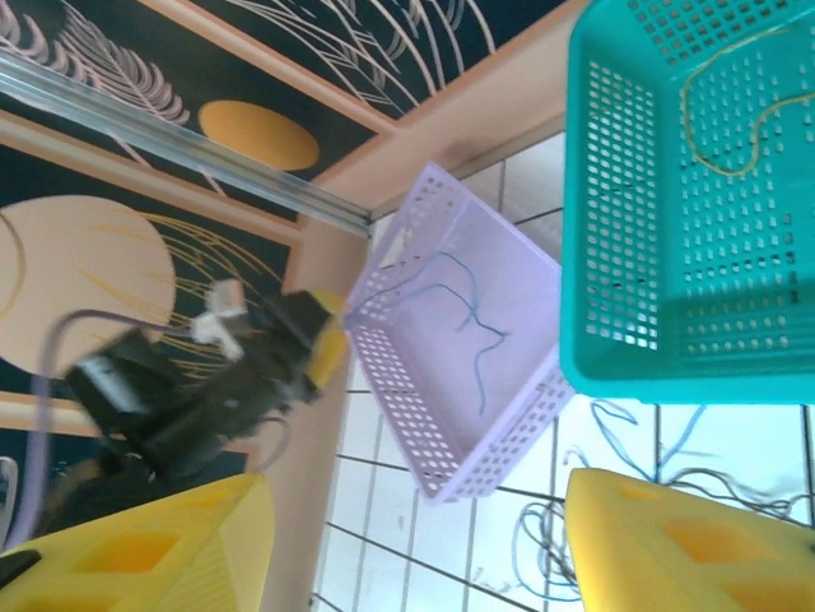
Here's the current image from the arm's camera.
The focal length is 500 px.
end effector lateral offset to the teal basket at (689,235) ... Right: 23.6 centimetres.
tool tip to the teal basket along axis ... 34.1 centimetres.
